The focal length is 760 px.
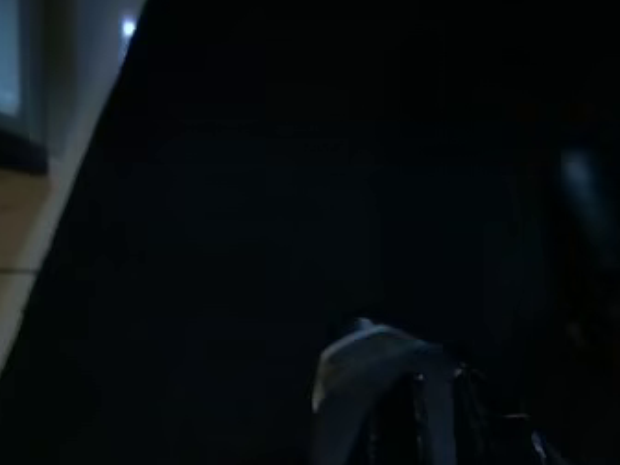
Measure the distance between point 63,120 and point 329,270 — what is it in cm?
21.4

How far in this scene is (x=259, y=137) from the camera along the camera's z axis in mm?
570

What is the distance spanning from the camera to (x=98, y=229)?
56.0 cm

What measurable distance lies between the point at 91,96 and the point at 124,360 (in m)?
0.189

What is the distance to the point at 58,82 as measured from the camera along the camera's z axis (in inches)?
22.00

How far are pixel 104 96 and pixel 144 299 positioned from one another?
0.479 feet

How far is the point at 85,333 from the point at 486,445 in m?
0.507

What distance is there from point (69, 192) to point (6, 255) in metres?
0.062

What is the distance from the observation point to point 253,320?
0.565m

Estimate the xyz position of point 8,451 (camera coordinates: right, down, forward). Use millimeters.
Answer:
(-215, 157, 551)

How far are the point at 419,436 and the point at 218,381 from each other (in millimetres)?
487

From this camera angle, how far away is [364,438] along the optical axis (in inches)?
3.65

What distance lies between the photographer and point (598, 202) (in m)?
0.573

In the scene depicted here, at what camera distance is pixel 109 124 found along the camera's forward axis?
56.2 centimetres

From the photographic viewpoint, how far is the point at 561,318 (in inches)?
22.30

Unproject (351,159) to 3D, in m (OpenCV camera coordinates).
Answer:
(0.032, -0.054, 0.573)

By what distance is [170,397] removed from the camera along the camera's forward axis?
1.838 feet

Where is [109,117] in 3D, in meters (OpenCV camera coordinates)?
(-0.140, -0.080, 0.562)
